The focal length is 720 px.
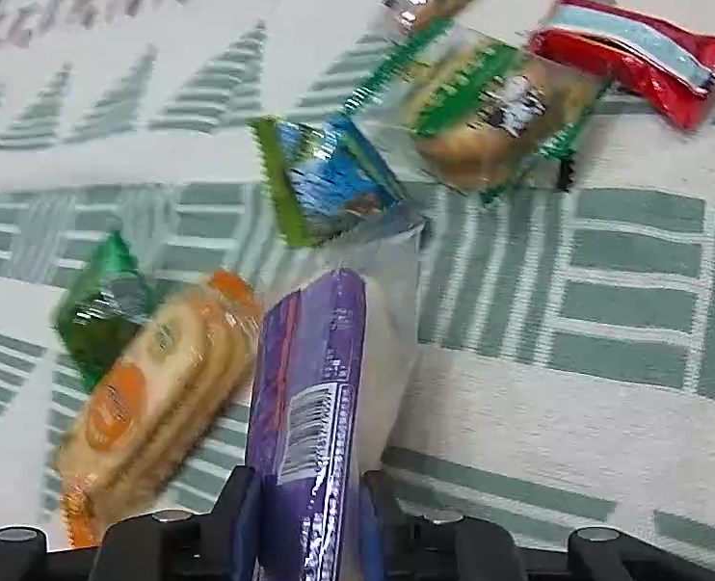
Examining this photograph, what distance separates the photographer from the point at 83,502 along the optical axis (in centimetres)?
22.4

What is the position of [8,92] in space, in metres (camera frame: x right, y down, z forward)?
(-0.242, -0.140, 0.448)

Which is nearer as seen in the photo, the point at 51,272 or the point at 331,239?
the point at 331,239

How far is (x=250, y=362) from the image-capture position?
0.23 m

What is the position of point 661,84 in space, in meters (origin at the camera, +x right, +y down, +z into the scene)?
(0.090, -0.061, 0.193)

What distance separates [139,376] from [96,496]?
0.145ft

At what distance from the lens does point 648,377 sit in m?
0.17

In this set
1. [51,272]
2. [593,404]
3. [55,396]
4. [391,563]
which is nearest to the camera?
[391,563]

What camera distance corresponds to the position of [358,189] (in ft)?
0.68

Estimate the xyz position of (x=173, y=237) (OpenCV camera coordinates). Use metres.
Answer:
(-0.075, -0.022, 0.287)

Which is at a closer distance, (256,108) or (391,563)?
(391,563)

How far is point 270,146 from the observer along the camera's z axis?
0.23 metres

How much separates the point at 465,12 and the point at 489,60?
0.189 ft

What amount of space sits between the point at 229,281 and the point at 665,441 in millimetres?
144

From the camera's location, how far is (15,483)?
0.27 metres

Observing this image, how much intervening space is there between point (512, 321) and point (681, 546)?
0.253ft

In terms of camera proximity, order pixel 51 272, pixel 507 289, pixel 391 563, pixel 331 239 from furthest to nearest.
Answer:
1. pixel 51 272
2. pixel 331 239
3. pixel 507 289
4. pixel 391 563

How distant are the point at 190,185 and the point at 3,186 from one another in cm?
17.3

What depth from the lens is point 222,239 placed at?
27.2cm

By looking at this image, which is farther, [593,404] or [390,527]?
[593,404]

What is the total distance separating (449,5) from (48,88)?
0.921 feet

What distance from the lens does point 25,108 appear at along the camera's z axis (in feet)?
1.39

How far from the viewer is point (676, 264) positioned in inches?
7.07
